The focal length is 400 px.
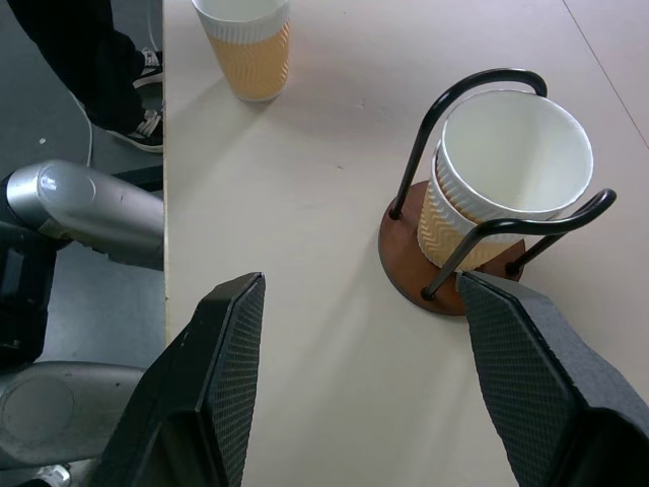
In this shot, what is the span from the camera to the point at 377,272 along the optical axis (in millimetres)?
290

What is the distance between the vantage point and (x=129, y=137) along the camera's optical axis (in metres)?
1.201

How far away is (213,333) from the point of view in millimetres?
71

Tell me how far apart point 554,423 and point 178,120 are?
0.347m

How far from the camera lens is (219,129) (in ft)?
1.110

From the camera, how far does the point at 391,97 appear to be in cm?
35.0

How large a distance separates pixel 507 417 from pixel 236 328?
55mm

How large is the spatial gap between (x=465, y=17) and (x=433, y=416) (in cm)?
36.1

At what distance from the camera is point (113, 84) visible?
107.1 cm

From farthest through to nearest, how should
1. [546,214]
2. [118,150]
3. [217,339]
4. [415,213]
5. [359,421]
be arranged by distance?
[118,150] > [415,213] > [359,421] > [546,214] > [217,339]

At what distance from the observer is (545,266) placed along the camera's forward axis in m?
0.288

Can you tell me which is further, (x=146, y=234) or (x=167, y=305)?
(x=146, y=234)

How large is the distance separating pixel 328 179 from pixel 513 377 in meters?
0.259

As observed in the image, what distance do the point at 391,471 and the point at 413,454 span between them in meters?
0.017

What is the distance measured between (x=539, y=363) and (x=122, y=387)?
1.490ft

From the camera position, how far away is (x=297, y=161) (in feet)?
1.069

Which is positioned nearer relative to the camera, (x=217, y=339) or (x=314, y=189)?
(x=217, y=339)

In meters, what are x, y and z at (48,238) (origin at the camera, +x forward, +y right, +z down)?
(0.450, -0.308, -0.005)

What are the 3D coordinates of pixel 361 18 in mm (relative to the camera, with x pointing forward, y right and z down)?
(384, 41, -217)

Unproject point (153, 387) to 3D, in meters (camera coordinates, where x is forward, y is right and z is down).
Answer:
(0.062, -0.026, 0.023)

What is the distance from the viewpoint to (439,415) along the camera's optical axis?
25.3 centimetres

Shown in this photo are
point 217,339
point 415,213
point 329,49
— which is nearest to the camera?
point 217,339

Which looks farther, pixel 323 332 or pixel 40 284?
pixel 40 284
